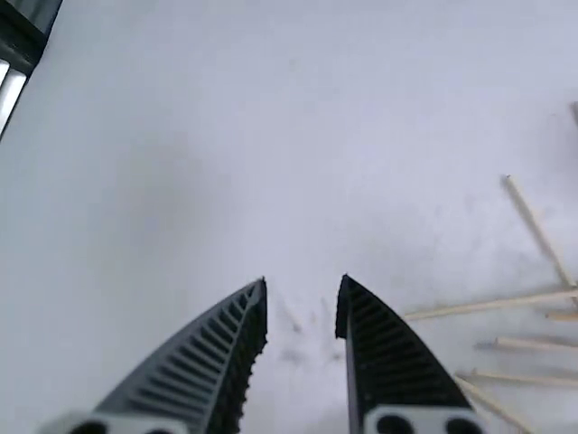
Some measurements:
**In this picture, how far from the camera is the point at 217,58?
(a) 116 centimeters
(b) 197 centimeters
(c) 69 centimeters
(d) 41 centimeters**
(d) 41 centimeters

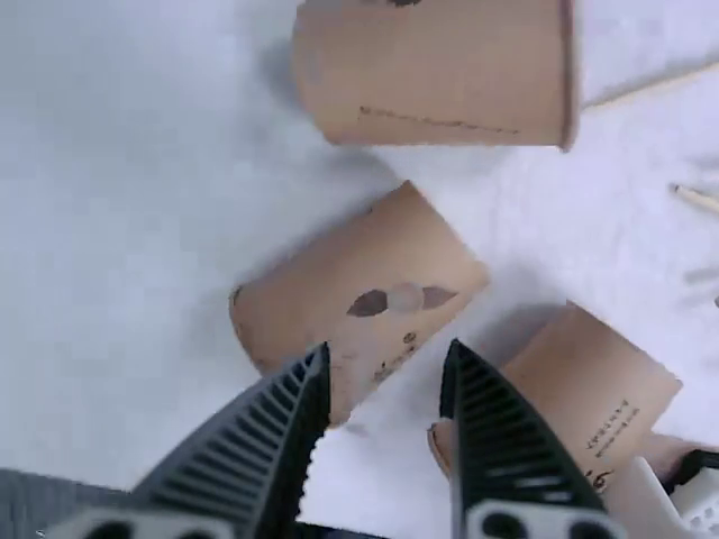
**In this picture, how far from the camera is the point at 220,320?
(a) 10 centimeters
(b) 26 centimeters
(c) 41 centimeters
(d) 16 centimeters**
(b) 26 centimeters

